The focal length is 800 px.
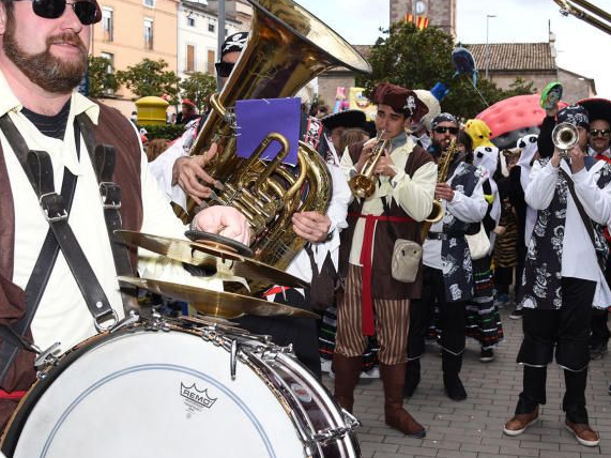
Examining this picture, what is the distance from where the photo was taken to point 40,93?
2410mm

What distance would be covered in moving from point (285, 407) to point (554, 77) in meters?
73.7

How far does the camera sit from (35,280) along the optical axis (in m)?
2.19

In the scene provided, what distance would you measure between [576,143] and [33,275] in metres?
3.51

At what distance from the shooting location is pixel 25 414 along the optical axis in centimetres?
205

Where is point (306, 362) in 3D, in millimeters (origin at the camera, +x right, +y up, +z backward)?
(9, -619, -3776)

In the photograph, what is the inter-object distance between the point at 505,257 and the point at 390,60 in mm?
20403

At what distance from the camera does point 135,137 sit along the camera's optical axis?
2675 mm

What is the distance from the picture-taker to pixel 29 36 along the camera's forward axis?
237 cm

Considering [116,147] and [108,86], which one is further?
[108,86]

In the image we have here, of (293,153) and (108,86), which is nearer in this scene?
(293,153)

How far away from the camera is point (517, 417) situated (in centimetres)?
531

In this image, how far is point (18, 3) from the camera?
2.37m

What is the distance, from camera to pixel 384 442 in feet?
17.3

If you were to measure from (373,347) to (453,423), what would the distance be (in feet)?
4.20

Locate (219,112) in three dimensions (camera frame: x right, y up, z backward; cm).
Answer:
(-37, 51, -354)

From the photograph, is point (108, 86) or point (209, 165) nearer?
point (209, 165)

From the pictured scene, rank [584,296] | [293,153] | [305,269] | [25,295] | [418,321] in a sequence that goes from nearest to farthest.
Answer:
[25,295], [293,153], [305,269], [584,296], [418,321]

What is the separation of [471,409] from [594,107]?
244cm

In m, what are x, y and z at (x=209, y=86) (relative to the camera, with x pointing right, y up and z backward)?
(-4.46, 6.68, -37.74)

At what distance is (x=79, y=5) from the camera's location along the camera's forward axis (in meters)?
2.43

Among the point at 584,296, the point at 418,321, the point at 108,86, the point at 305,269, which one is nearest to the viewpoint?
the point at 305,269

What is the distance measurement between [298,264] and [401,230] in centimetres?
140
